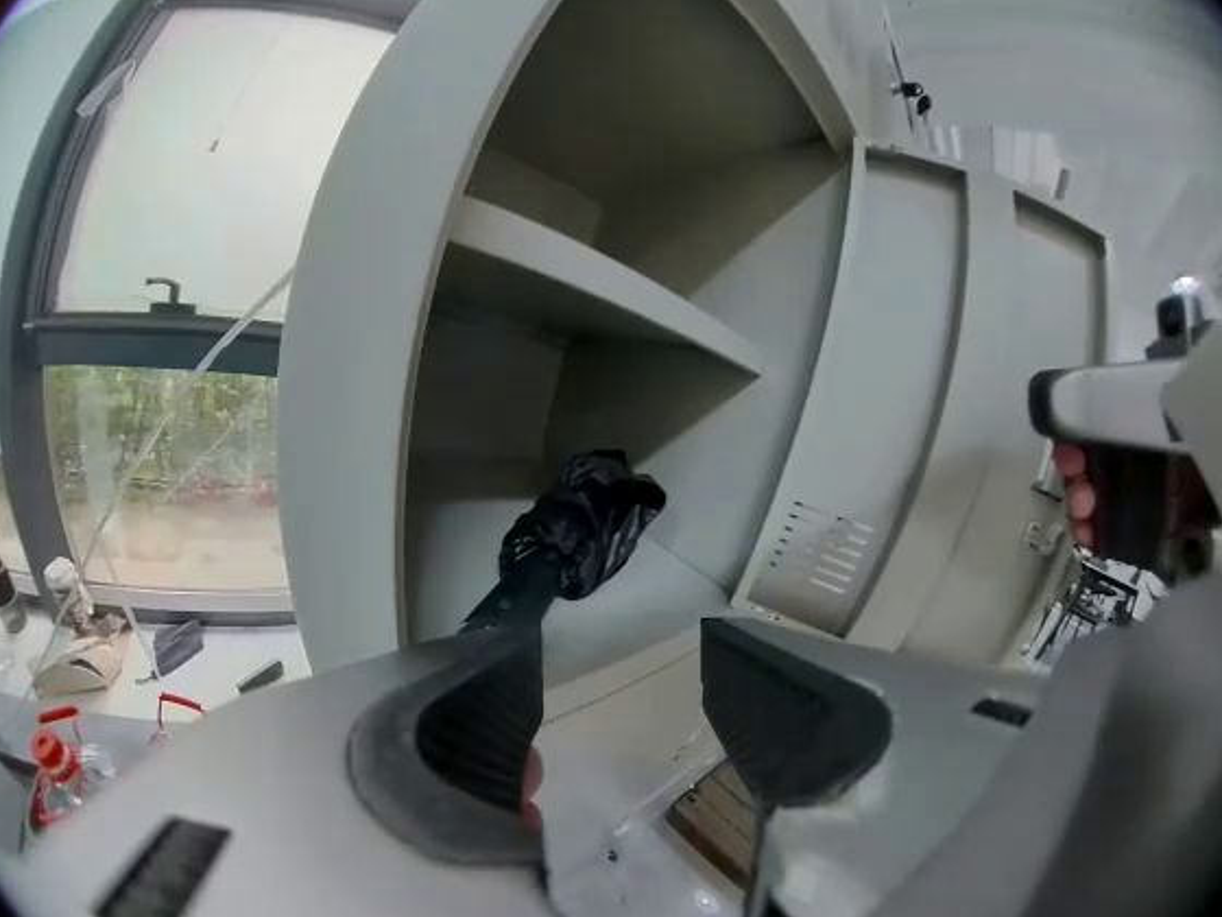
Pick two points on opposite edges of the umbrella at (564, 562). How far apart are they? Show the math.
Actual span ≈ 7.2 cm
Endpoints: (517, 519), (594, 590)
Span in the image = sqrt((594 - 517)^2 + (590 - 519)^2) = 105 px
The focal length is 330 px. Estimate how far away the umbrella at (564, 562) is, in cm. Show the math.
Distance from the camera = focal length * actual span / span in the image = 330 * 7.2 / 105 = 22.6 cm
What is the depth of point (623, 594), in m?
0.242
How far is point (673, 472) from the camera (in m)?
0.338
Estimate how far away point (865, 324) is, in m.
0.203
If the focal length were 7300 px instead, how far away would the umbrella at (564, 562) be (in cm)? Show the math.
Distance from the camera = focal length * actual span / span in the image = 7300 * 7.2 / 105 = 500.6 cm
